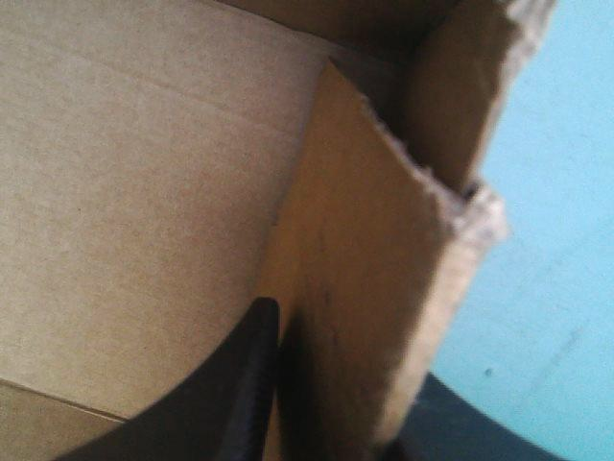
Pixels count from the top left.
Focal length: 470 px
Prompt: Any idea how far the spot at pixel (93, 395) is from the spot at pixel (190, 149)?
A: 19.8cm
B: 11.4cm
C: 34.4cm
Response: B

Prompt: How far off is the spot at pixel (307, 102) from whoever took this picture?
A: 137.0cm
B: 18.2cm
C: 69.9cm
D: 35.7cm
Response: B

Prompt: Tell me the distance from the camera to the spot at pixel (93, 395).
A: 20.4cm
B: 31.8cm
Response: A

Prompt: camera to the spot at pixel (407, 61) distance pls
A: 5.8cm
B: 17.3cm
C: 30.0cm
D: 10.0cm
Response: B

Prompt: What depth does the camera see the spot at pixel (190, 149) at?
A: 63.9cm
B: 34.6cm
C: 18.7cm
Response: C

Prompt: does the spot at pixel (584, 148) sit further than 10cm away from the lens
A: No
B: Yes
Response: B

